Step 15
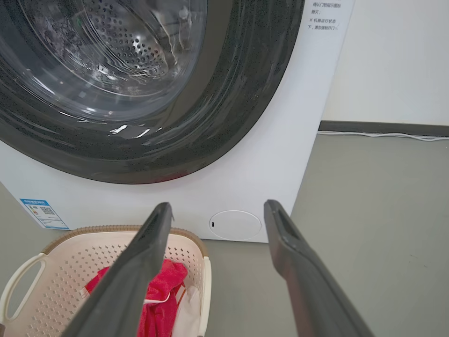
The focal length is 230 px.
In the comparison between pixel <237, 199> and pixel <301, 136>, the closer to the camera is pixel <301, 136>.
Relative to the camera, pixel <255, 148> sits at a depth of 36 cm.
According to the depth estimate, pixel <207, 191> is 44 cm from the camera.
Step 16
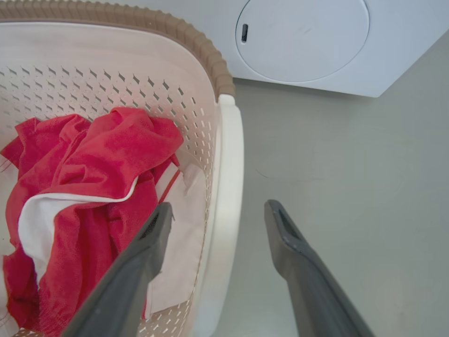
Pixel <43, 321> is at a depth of 15 cm.
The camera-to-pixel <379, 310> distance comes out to 23 cm.
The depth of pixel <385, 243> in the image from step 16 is 25 cm.
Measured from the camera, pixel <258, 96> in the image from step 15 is 27 cm away.
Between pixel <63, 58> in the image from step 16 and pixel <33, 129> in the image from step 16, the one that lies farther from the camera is pixel <33, 129> in the image from step 16.
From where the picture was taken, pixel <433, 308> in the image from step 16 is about 23 cm away.
